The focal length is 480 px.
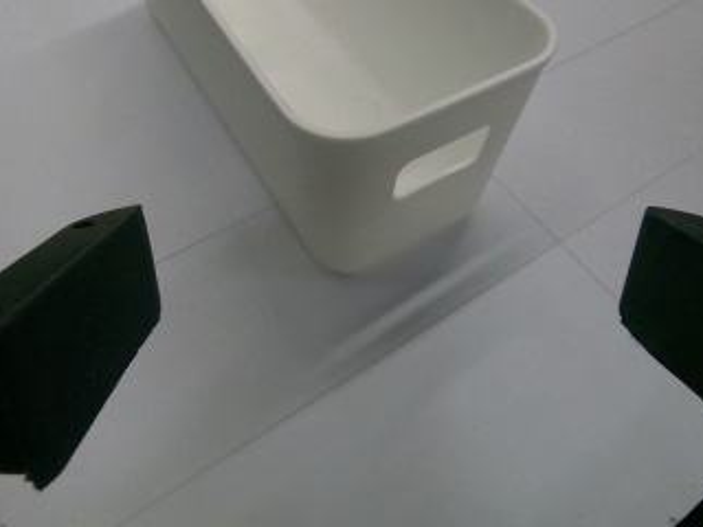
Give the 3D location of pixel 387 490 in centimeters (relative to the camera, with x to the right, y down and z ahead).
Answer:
(1.3, 8.2, 17.1)

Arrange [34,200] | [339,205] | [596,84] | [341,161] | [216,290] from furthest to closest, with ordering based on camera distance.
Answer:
[596,84] > [34,200] > [216,290] > [339,205] > [341,161]

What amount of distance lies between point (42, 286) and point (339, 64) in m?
0.254

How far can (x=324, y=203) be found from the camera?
16.3 centimetres

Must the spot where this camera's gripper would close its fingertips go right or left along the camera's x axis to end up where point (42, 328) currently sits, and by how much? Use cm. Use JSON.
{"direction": "left", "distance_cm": 4.7}

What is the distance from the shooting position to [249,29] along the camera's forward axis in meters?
0.302

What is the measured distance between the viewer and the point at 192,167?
0.248m

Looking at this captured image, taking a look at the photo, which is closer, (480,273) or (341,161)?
(341,161)

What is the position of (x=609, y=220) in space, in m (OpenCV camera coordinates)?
(0.126, -0.021, 0.230)

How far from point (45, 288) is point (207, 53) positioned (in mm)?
167

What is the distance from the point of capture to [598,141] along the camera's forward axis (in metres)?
0.256

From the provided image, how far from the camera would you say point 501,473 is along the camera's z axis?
0.174 metres

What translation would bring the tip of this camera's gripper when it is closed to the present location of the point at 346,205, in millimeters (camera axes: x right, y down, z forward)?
(-8, -15, 53)

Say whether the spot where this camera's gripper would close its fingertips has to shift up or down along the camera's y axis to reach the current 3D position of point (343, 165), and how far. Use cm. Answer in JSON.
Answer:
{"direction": "up", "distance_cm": 2.4}

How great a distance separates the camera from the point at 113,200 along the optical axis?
23.7 cm

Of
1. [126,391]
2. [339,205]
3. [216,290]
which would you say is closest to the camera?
[339,205]

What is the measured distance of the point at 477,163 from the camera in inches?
7.26

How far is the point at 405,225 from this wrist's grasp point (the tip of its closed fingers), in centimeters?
8.9

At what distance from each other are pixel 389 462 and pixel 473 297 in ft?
0.257

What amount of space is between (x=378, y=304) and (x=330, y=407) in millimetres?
49

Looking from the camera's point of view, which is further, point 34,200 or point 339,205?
point 34,200

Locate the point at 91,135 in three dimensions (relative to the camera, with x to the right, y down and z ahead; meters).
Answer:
(-0.141, -0.070, 0.260)

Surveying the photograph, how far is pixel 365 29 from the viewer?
0.265 metres

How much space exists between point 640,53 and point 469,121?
21.6cm

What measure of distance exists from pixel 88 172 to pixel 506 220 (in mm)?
213

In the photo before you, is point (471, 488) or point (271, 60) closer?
point (471, 488)

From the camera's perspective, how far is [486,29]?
0.181 metres
